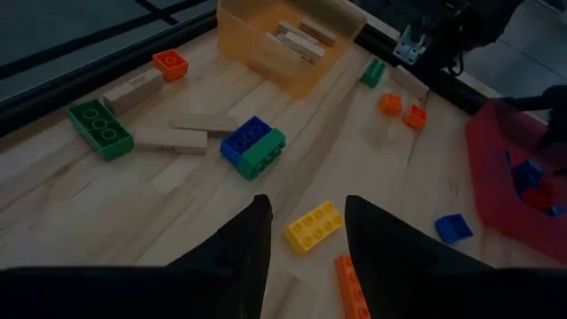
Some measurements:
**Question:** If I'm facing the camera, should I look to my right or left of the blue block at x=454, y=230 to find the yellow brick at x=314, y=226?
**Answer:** right

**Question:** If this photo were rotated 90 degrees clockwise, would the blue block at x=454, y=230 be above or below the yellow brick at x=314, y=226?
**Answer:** below

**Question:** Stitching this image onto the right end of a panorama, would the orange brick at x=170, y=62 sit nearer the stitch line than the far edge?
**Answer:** yes

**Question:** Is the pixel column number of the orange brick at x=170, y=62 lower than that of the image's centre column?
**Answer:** yes

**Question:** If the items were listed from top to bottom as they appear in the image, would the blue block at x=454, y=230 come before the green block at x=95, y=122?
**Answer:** no

